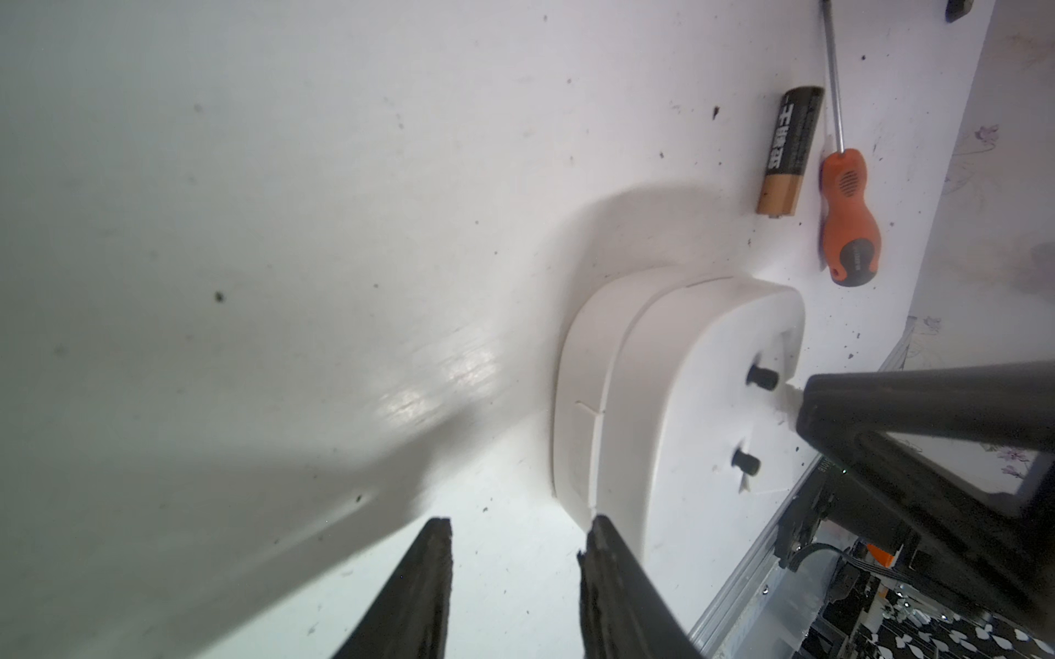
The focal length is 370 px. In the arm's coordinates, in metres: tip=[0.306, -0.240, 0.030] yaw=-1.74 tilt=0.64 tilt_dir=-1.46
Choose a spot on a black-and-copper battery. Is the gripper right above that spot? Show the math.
Black-and-copper battery: pixel (800, 104)
Spot straight below the gripper: (481, 485)
Offset right in the picture ~ 0.149 m
Offset up in the picture ~ 0.113 m
Picture right, in the arm's axes = (cos(yaw), sin(yaw)) = (cos(-1.74), sin(-1.74)) = (-0.168, -0.986)
Picture up, in the arm's axes = (-sin(yaw), cos(yaw)) = (0.986, -0.168)
Move = offset right * picture right + offset up * picture up = 0.149 * (-0.168, -0.986) + 0.113 * (0.986, -0.168) = (0.086, -0.166) m
Goal = tip + move = (0.306, -0.240) + (0.086, -0.166) = (0.392, -0.406) m
Length of the move = sqrt(0.086**2 + (-0.166)**2) = 0.187 m
Lined up (within 0.02 m)? 0.187 >= 0.02, so no
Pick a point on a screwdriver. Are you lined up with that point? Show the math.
Screwdriver: pixel (851, 241)
Spot straight below the gripper: (481, 485)
Offset right in the picture ~ 0.237 m
Offset up in the picture ~ 0.057 m
Picture right, in the arm's axes = (cos(yaw), sin(yaw)) = (cos(-1.74), sin(-1.74)) = (-0.168, -0.986)
Picture up, in the arm's axes = (-sin(yaw), cos(yaw)) = (0.986, -0.168)
Move = offset right * picture right + offset up * picture up = 0.237 * (-0.168, -0.986) + 0.057 * (0.986, -0.168) = (0.016, -0.243) m
Goal = tip + move = (0.306, -0.240) + (0.016, -0.243) = (0.322, -0.483) m
Length of the move = sqrt(0.016**2 + (-0.243)**2) = 0.244 m
Lined up (within 0.02 m)? 0.244 >= 0.02, so no
